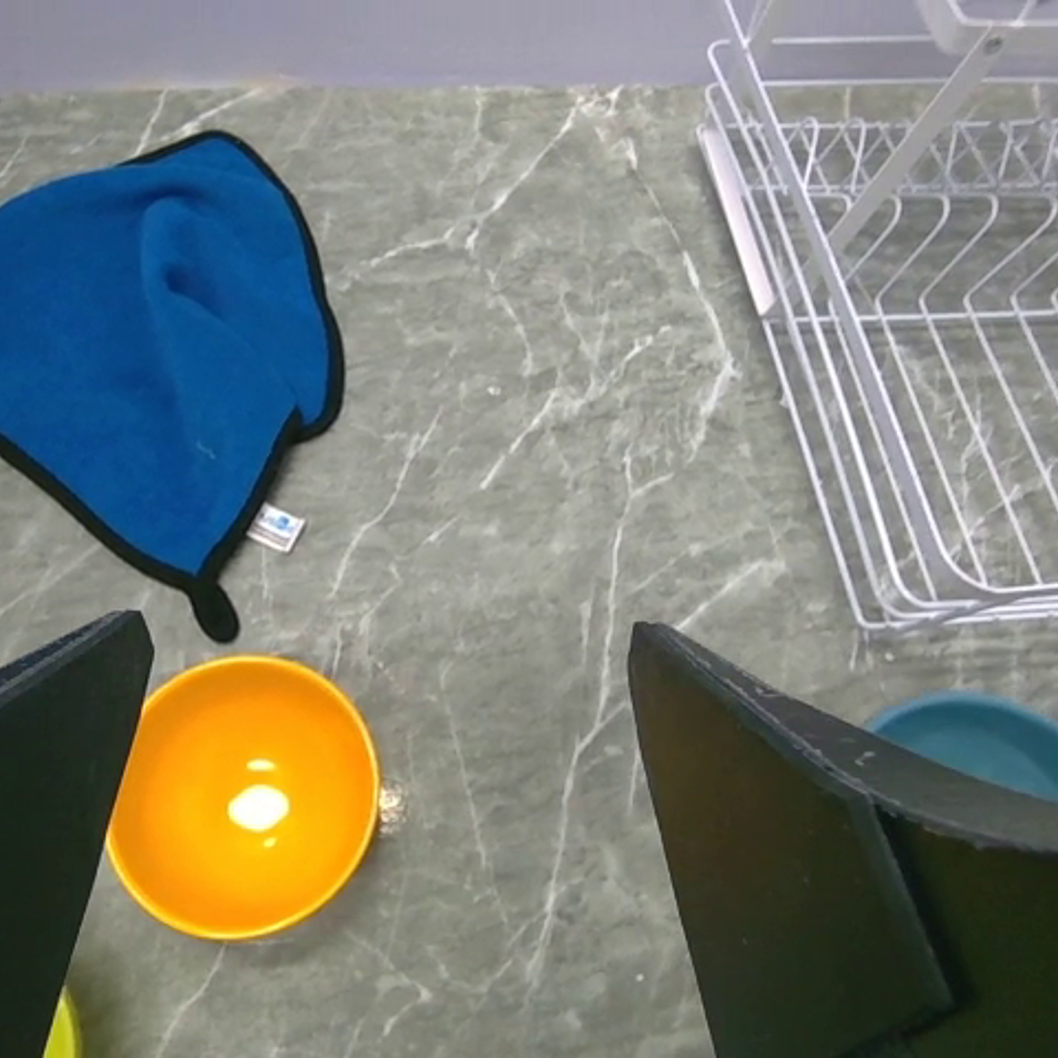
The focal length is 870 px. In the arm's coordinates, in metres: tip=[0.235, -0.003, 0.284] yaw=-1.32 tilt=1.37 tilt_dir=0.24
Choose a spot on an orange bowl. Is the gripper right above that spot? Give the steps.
Orange bowl: at (250, 792)
Going straight down, the gripper lands at: (380, 855)
Offset right in the image ≈ -0.060 m
Offset up in the image ≈ 0.024 m
Image right, in the arm's axes = (cos(yaw), sin(yaw)) = (cos(-1.32), sin(-1.32)) = (0.248, -0.969)
Image up, in the arm's axes = (-sin(yaw), cos(yaw)) = (0.969, 0.248)
Move = offset right · image right + offset up · image up = -0.060 · (0.248, -0.969) + 0.024 · (0.969, 0.248) = (0.008, 0.064) m
New position = tip + move = (0.235, -0.003) + (0.008, 0.064) = (0.243, 0.061) m
Distance to move = √(0.008² + 0.064²) = 0.064 m
Lined up (within 0.02 m)? 0.064 ≥ 0.02, so no
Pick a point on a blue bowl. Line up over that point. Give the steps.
Blue bowl: at (984, 737)
Going straight down, the gripper lands at: (380, 855)
Offset right in the image ≈ 0.290 m
Offset up in the image ≈ 0.058 m
Image right, in the arm's axes = (cos(yaw), sin(yaw)) = (cos(-1.32), sin(-1.32)) = (0.248, -0.969)
Image up, in the arm's axes = (-sin(yaw), cos(yaw)) = (0.969, 0.248)
Move = offset right · image right + offset up · image up = 0.290 · (0.248, -0.969) + 0.058 · (0.969, 0.248) = (0.128, -0.267) m
New position = tip + move = (0.235, -0.003) + (0.128, -0.267) = (0.363, -0.270) m
Distance to move = √(0.128² + (-0.267)²) = 0.296 m
Lined up before the move (within 0.02 m)? 0.296 ≥ 0.02, so no
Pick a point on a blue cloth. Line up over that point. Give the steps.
Blue cloth: at (126, 331)
Going straight down, the gripper lands at: (380, 855)
Offset right in the image ≈ -0.162 m
Offset up in the image ≈ 0.288 m
Image right, in the arm's axes = (cos(yaw), sin(yaw)) = (cos(-1.32), sin(-1.32)) = (0.248, -0.969)
Image up, in the arm's axes = (-sin(yaw), cos(yaw)) = (0.969, 0.248)
Move = offset right · image right + offset up · image up = -0.162 · (0.248, -0.969) + 0.288 · (0.969, 0.248) = (0.239, 0.228) m
New position = tip + move = (0.235, -0.003) + (0.239, 0.228) = (0.474, 0.225) m
Distance to move = √(0.239² + 0.228²) = 0.330 m
Lined up before the move (within 0.02 m)? 0.330 ≥ 0.02, so no
